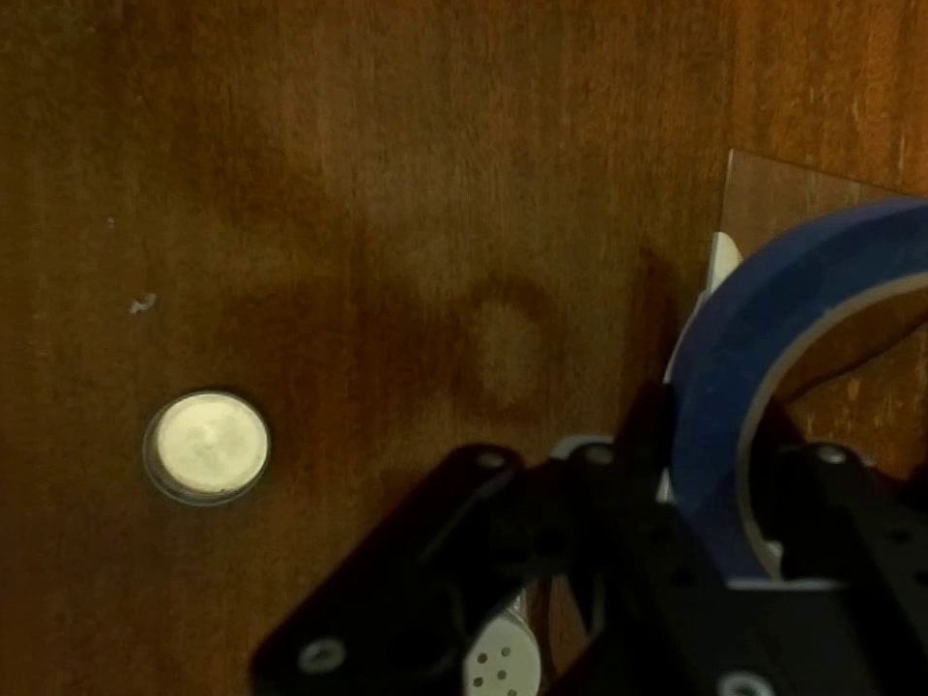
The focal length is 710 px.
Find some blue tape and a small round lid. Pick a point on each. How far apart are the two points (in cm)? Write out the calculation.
Blue tape: pixel (916, 241), depth ≈ 12.8 cm
Small round lid: pixel (208, 447), depth ≈ 27.8 cm
Offset across the image ≈ 21.0 cm
Depth offset = 27.8 - 12.8 = 15.0 cm
Total distance = √(offset across the image² + depth offset²) = √(21.0² + 15.0²) = 25.8 cm
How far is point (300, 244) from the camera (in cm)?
28.6
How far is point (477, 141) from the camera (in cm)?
30.7
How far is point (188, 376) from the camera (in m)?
0.275
